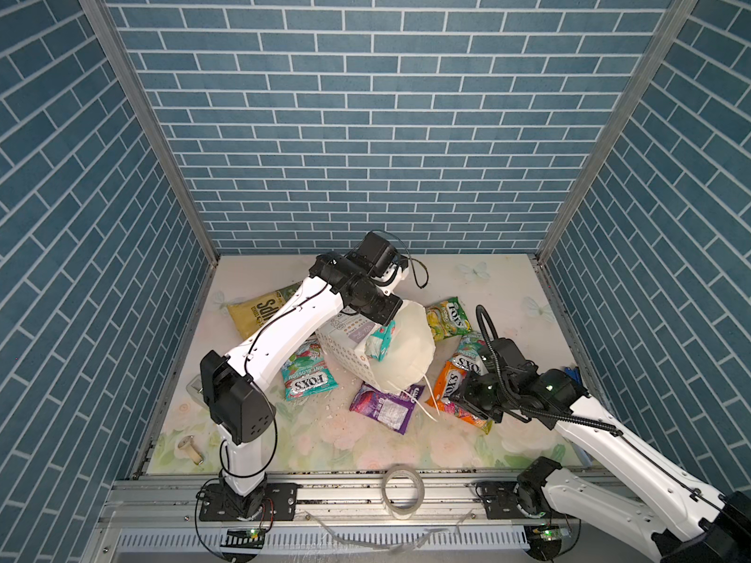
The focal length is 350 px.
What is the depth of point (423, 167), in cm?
100.3
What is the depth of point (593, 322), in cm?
101.2
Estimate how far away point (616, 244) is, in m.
0.920
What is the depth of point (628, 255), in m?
0.870
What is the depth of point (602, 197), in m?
0.976
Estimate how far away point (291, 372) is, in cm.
90.5
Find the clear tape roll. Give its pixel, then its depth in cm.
(402, 511), 70.5 cm
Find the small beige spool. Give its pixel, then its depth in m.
(187, 444), 0.812 m
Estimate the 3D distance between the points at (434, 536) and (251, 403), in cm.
54.0
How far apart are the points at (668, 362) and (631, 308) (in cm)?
15.1
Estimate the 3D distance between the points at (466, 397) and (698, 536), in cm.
34.2
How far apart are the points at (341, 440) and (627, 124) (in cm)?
107.5
